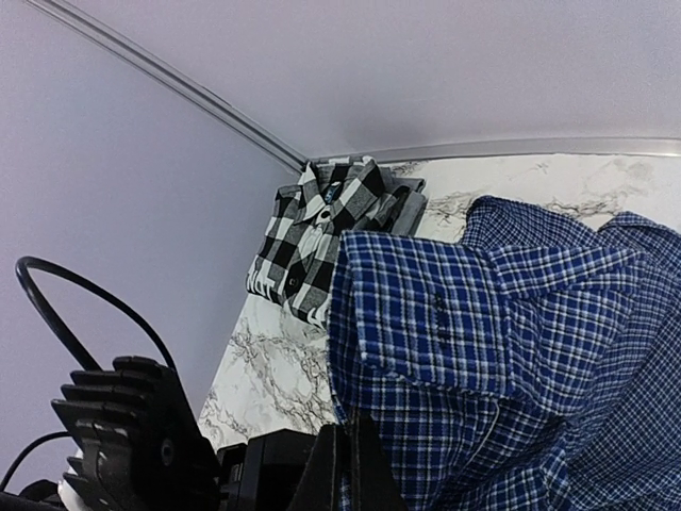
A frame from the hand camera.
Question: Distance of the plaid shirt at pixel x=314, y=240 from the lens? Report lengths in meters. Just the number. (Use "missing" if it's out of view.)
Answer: 0.478

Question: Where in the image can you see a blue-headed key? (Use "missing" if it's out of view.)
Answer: missing

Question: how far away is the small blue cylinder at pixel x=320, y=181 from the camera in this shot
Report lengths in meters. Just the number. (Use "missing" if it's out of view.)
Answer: missing

